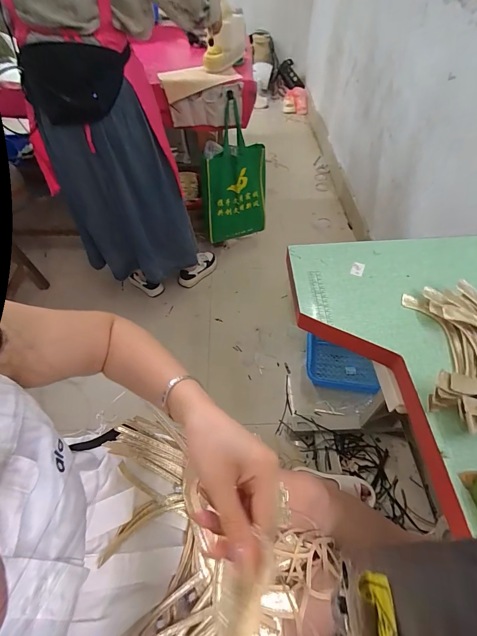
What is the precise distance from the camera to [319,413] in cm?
114.7

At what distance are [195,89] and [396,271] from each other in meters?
1.029

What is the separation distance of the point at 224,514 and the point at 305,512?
32.7cm

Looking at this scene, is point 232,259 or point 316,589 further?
point 232,259

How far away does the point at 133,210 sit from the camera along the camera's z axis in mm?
1061

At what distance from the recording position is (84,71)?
2.548 ft

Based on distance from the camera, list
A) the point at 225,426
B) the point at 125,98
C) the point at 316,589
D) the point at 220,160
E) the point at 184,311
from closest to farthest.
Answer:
the point at 225,426, the point at 316,589, the point at 125,98, the point at 220,160, the point at 184,311

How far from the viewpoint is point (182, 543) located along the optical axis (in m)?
0.456

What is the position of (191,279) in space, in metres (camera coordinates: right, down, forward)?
(-0.227, -0.191, 1.522)

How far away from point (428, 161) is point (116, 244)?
1.169m

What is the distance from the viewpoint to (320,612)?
0.449 meters

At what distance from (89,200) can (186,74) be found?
1.942ft

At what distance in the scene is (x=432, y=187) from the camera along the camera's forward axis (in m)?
1.129

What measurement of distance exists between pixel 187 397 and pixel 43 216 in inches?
78.60

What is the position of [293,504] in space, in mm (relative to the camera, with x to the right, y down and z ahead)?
(85, 292, 487)

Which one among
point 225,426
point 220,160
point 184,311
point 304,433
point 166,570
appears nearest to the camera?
point 225,426

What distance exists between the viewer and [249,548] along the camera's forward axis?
8.73 inches

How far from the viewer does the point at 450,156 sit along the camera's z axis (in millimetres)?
1002

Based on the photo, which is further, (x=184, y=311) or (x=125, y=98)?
(x=184, y=311)

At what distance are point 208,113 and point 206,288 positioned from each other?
715mm

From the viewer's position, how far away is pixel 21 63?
0.786 m

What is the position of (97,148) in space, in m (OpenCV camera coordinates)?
(-0.409, -0.493, 0.906)
